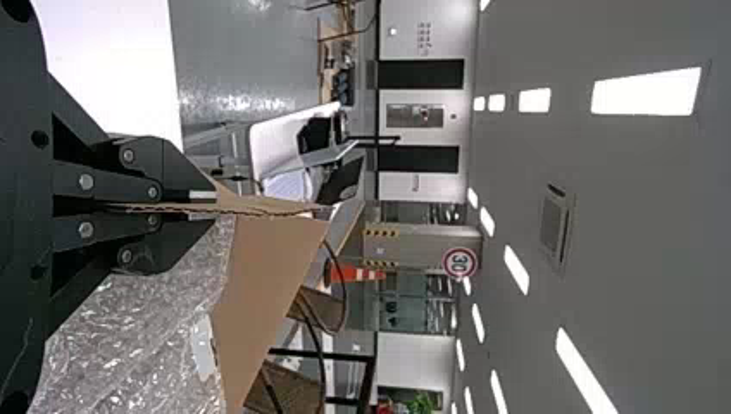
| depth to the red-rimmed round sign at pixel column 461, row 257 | 5.2 m |
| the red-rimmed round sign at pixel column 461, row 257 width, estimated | 0.5 m |
